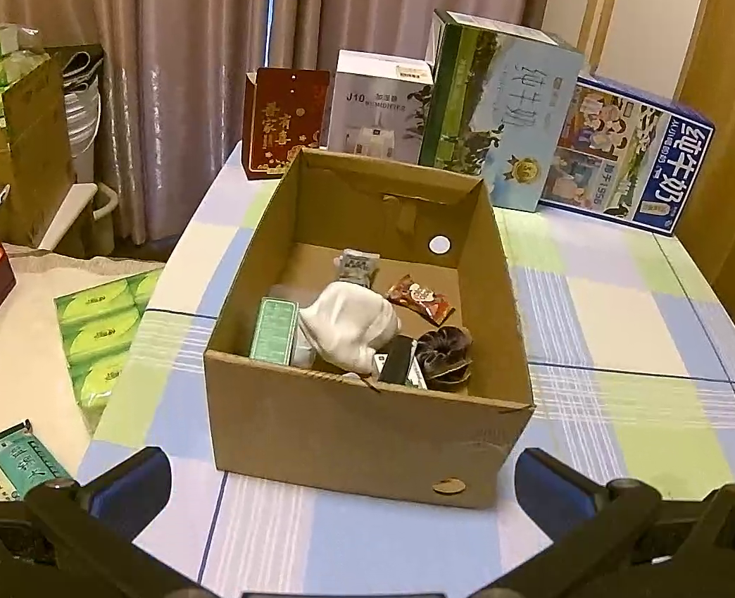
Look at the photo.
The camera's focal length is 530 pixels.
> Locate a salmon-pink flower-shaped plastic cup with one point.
not in view
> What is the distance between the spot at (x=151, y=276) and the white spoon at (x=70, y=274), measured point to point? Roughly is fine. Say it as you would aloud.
no white spoon in this image
> Please tell me the depth of the open cardboard box at (x=368, y=441) as seen from the camera. Roughly is fine. Say it as you would aloud.
thirty-four centimetres
> Where in the image can you see a green packet?
(x=274, y=329)
